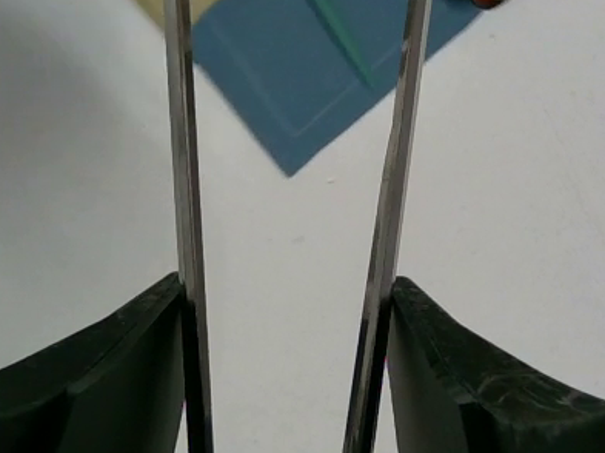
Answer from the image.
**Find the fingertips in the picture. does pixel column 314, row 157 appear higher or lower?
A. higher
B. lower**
A. higher

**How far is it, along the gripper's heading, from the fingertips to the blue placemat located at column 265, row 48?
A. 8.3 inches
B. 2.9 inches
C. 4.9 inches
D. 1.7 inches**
A. 8.3 inches

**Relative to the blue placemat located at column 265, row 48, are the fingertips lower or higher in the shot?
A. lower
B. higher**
A. lower

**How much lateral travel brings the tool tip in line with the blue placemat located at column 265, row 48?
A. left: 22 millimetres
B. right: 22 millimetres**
A. left: 22 millimetres

